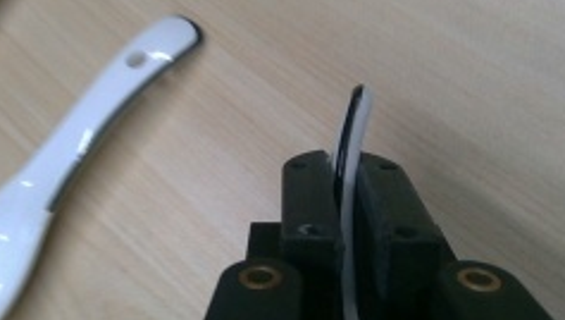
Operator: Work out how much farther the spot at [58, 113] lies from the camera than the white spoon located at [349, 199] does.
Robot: About 7.9cm.
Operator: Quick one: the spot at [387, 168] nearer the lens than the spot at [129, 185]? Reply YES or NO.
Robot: YES.
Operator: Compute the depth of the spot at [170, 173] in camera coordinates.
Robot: About 15.3cm.
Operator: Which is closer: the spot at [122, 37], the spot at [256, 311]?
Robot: The spot at [256, 311].
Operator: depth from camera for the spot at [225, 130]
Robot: About 15.0cm.
